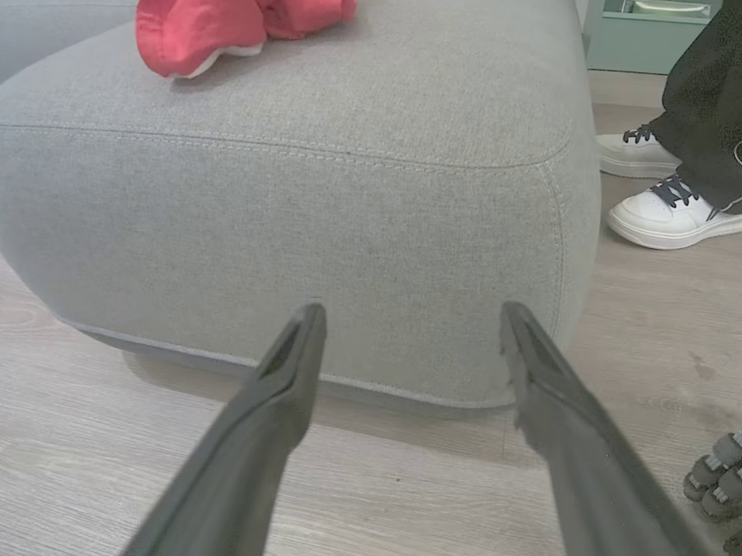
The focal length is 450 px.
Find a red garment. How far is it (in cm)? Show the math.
Pixel: (229, 5)
Endpoints: (136, 14), (353, 14)
Apparent span = 353 - 136 = 217 px
Actual span ≈ 16.1 cm
Distance = focal length · actual span / apparent span = 450 · 16.1 / 217 = 33.4 cm
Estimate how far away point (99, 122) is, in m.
0.325
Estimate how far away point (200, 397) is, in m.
0.537
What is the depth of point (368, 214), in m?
0.301
